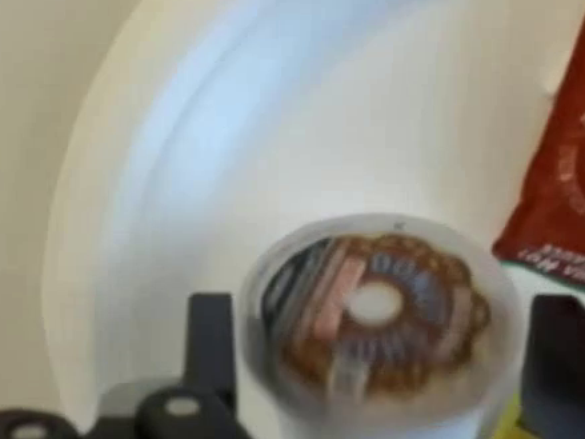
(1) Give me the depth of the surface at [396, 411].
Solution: 6.3 in.
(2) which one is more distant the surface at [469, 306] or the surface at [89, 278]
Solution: The surface at [89, 278].
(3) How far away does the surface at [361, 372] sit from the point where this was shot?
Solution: 6.4 in.
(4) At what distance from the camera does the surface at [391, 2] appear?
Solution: 7.9 in.
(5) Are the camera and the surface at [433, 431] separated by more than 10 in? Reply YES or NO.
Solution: NO.
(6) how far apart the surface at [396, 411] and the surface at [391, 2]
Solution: 3.4 in.
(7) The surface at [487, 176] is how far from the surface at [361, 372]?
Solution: 2.5 in.
